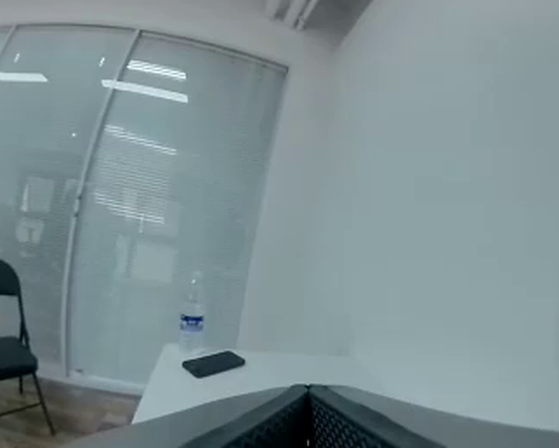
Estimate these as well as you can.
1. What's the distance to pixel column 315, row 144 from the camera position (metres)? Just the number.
1.76
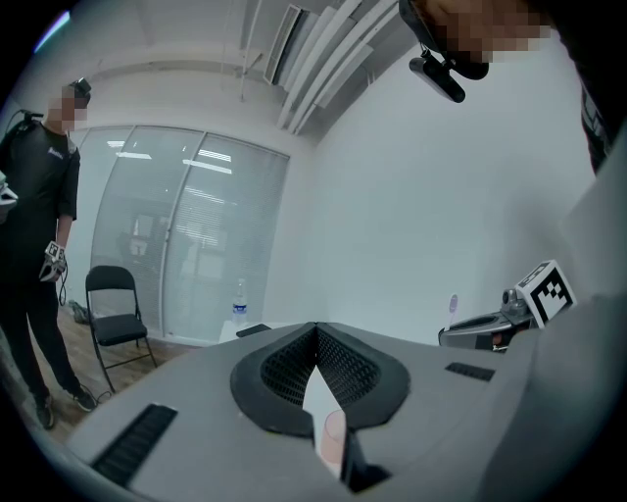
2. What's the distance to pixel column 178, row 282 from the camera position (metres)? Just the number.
1.16
